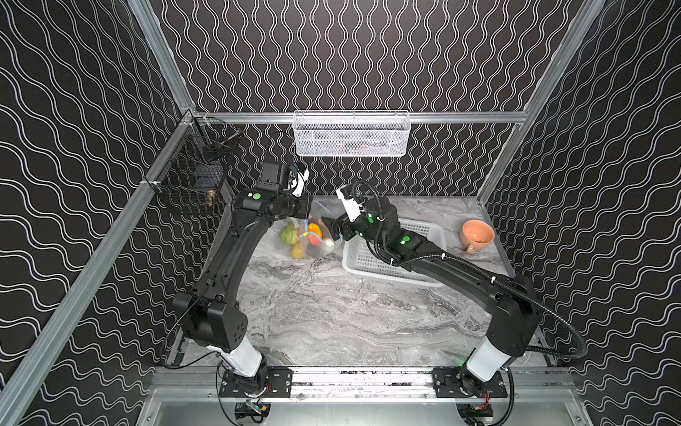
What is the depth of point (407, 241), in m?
0.59
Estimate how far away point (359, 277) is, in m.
0.97
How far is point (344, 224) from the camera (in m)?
0.68
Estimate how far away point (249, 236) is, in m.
0.50
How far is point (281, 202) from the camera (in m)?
0.59
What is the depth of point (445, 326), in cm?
86.6
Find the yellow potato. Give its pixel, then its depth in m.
(299, 250), 0.966 m
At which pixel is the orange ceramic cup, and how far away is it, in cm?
(475, 234), 106.5 cm
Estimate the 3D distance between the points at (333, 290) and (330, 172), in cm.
51.6
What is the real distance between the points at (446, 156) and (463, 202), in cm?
24.5
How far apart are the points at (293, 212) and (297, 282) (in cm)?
36.9
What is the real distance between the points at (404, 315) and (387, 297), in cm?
7.9
